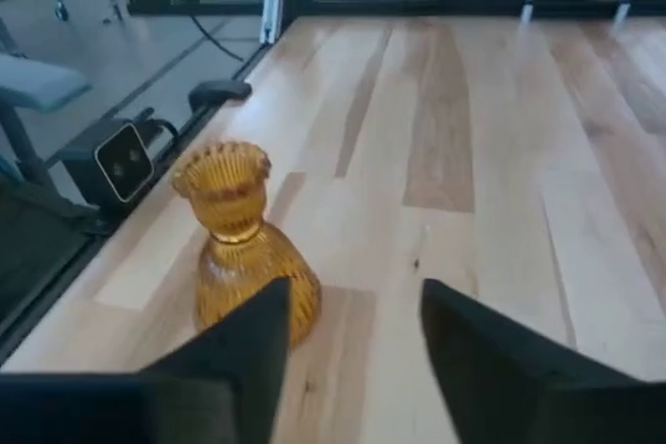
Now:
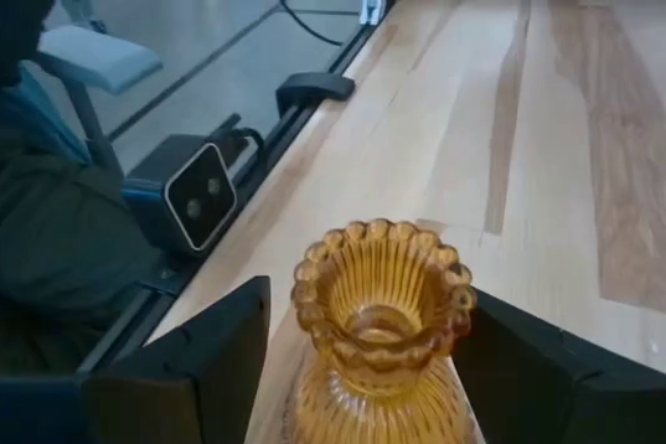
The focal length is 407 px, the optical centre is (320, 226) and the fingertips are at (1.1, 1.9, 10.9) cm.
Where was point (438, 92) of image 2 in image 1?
[315, 89]
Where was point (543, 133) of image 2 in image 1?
[386, 112]
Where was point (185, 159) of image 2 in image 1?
[109, 134]
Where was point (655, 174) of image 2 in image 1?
[452, 133]
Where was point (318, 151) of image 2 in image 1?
[220, 136]
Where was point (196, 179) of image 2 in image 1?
[119, 148]
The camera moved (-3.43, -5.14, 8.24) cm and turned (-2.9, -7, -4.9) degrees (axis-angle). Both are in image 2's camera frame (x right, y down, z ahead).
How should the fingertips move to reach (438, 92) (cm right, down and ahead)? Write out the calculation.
Same point in image 1: (315, 89)
Lens distortion: small
Corrected for the turn = (315, 89) rotated by (2.9, 7, 4.9) degrees = (378, 67)
Parallax in x = 378 - 438 = -60 px
Pixels from centre = 378 - 320 = 58 px
Depth = (focal length · move right - pixels from centre · move ahead) / parallax = (407 · (-3.43) - 58 · 8.24) / (-60) = (-1396.01 - 477.92) / (-60) = -1873.93 / (-60) = 31.2 cm
Right of the camera = (x - centre x) · depth / focal length = (438 - 320) · 31.2 / 407 = 9.0 cm
Down from the camera = (y - centre y) · depth / focal length = (92 - 226) · 31.2 / 407 = -10.3 cm
Offset = (right, down, depth) - fingertips = (9.0, -10.3, 31.2) - (1.1, 1.9, 10.9) = (7.9, -12.2, 20.3) cm
Would the fingertips close on that exact spot? no
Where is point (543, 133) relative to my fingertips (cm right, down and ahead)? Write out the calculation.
Same point in image 1: (386, 112)
Lens distortion: small
Corrected for the turn = (386, 112) rotated by (2.9, 7, 4.9) degrees = (451, 94)
Parallax in x = 451 - 543 = -92 px
Pixels from centre = 451 - 320 = 131 px
Depth = (focal length · move right - pixels from centre · move ahead) / parallax = (407 · (-3.43) - 131 · 8.24) / (-92) = (-1396.01 - 1079.44) / (-92) = -2475.45 / (-92) = 26.9 cm
Right of the camera ≈ 14.9 cm
Down from the camera ≈ -6.2 cm
Offset = (right, down, depth) - fingertips = (14.9, -6.2, 26.9) - (1.1, 1.9, 10.9) = (13.8, -8.1, 16.0) cm
Would the fingertips close on that exact spot? no
